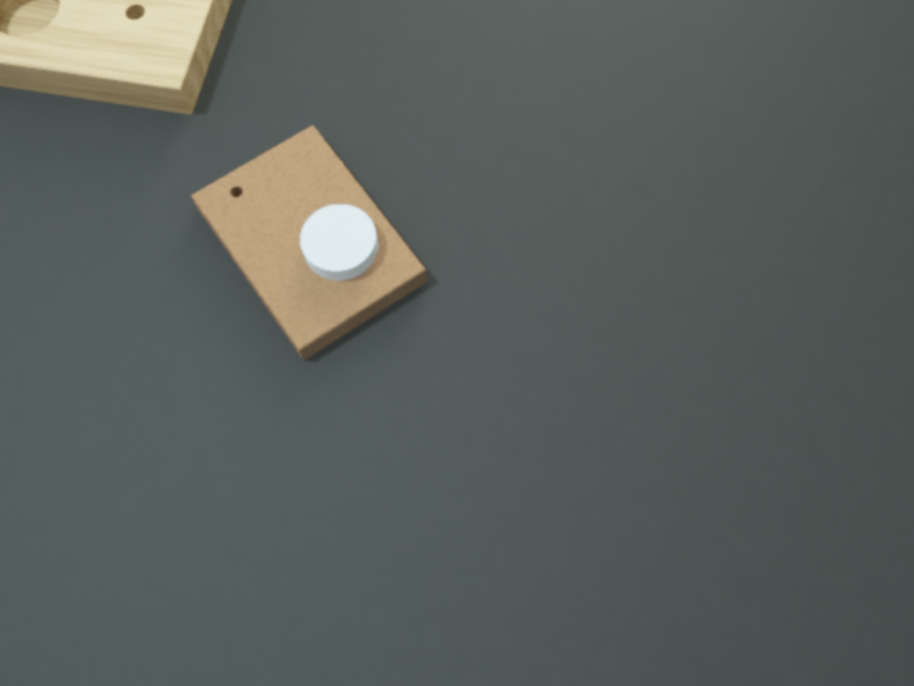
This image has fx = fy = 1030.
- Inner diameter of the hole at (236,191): 0.5 centimetres
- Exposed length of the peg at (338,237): 0.8 centimetres
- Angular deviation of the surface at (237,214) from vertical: 90°
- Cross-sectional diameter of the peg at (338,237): 2.8 centimetres
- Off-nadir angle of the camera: 23°
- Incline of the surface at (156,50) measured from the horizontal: 0°
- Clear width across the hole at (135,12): 0.8 centimetres
